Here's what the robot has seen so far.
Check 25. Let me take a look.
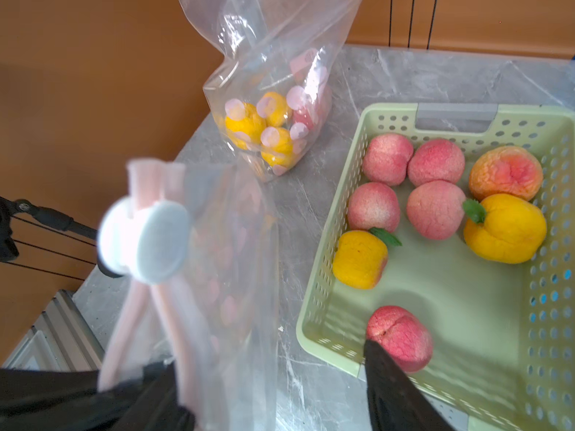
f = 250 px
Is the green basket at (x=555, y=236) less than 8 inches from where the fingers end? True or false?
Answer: False.
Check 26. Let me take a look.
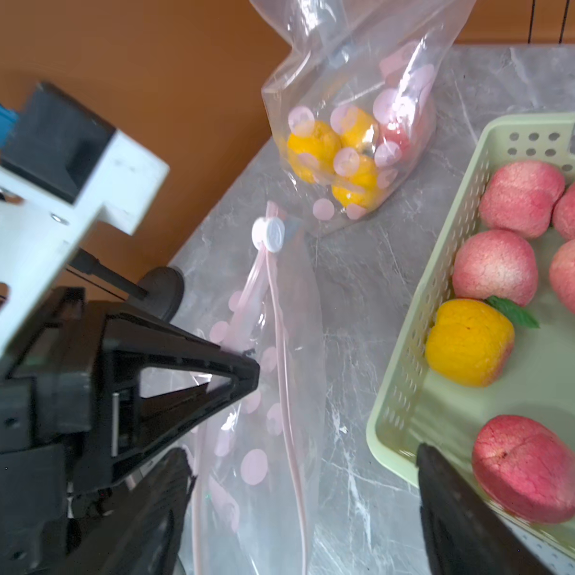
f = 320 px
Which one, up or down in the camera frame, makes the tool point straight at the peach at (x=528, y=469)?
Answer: Down.
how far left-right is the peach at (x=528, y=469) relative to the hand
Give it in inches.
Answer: Right by 5.4 inches.
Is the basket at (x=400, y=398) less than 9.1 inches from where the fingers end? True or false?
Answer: True.
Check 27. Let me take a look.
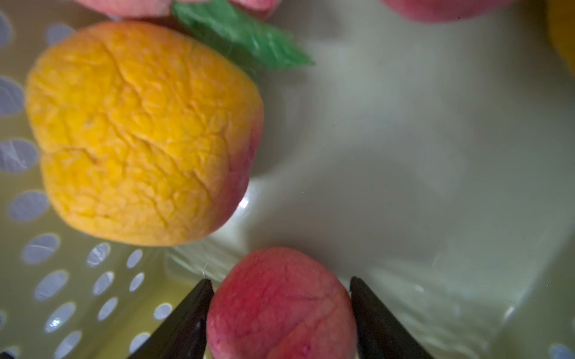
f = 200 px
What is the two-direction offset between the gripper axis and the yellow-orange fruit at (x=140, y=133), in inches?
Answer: Left by 1.4 inches / up by 2.9 inches.
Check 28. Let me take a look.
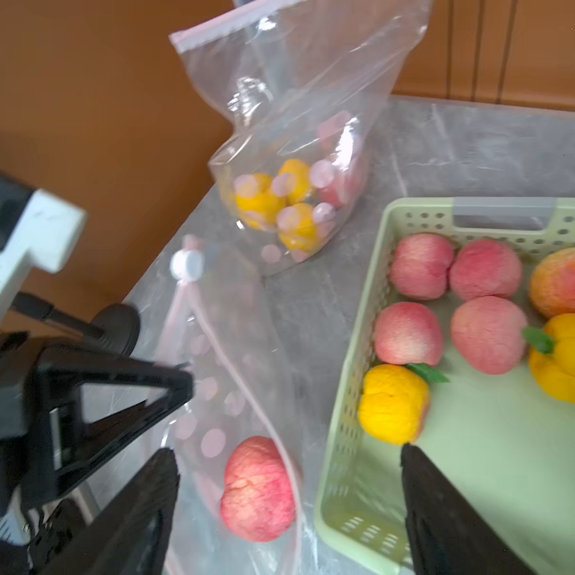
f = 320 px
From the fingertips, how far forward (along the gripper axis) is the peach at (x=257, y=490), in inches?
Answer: 2.7 inches.
